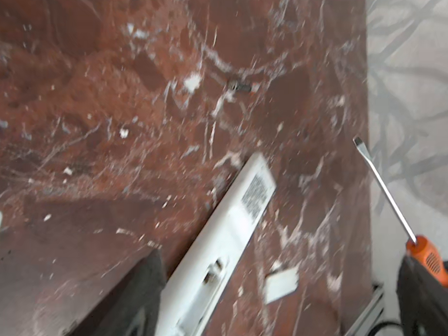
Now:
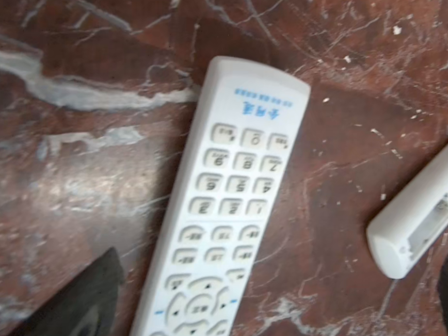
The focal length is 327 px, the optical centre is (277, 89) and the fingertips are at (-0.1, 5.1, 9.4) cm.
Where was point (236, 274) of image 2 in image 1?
out of view
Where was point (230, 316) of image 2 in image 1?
out of view
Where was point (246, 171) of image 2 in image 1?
out of view
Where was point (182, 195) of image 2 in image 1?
out of view
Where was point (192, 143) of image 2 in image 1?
out of view
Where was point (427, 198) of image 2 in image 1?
[192, 276]
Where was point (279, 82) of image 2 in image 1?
out of view
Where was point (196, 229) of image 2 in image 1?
out of view
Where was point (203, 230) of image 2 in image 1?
out of view
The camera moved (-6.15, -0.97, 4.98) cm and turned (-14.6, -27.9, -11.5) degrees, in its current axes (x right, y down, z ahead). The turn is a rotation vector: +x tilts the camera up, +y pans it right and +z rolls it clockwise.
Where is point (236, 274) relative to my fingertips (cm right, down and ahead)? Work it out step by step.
In image 1: out of view, so can't triangulate
Depth by eye ≈ 16.2 cm
Right of the camera ≈ -2.0 cm
Down from the camera ≈ 8.6 cm
Offset = (right, down, depth) − fingertips = (-2.0, 8.6, 16.2) − (-0.1, 5.1, 9.4) = (-1.9, 3.5, 6.8) cm
Between the fingers? no
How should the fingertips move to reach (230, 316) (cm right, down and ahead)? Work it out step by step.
In image 1: out of view, so can't triangulate
Depth by eye ≈ 16.9 cm
Right of the camera ≈ -2.4 cm
Down from the camera ≈ 11.0 cm
Offset = (right, down, depth) − fingertips = (-2.4, 11.0, 16.9) − (-0.1, 5.1, 9.4) = (-2.3, 5.9, 7.5) cm
Between the fingers? no
